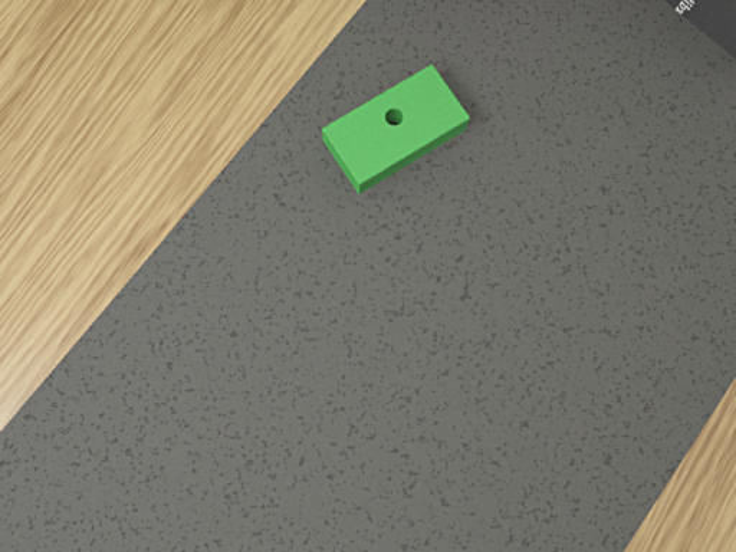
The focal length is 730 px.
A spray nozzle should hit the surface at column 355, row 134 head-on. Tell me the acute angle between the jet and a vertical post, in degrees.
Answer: 0 deg
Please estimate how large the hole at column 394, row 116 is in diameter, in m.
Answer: 0.009 metres
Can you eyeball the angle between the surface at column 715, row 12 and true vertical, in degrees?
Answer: 0 deg
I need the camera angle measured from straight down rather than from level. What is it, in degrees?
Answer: 12 deg
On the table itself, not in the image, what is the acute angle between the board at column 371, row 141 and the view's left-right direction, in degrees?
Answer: 33 deg
